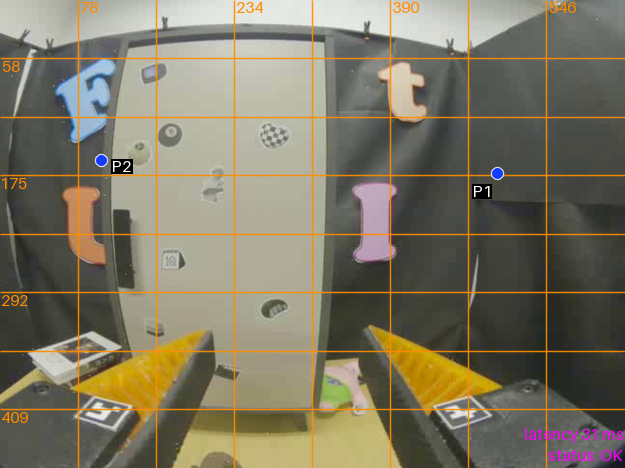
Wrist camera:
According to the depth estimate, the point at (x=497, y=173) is 101.6 centimeters from the camera.
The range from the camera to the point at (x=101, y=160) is 88.2 centimeters.
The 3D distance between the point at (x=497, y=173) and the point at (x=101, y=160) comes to 145.7 centimeters.
